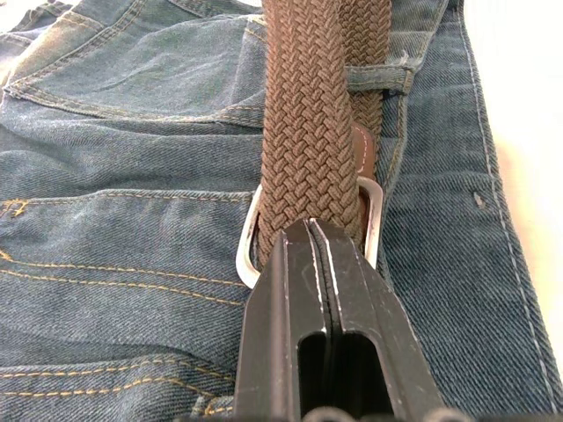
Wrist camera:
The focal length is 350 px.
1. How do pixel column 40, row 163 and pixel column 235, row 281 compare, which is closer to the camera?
Pixel column 235, row 281, I think.
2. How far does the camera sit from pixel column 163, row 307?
I'd say 111 mm.
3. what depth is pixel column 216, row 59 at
Looks like 233 mm.
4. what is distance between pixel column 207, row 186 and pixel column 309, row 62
Best guess: 62 mm.
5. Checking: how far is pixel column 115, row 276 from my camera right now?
Somewhere near 123 mm.
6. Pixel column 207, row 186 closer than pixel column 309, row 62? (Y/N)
N.
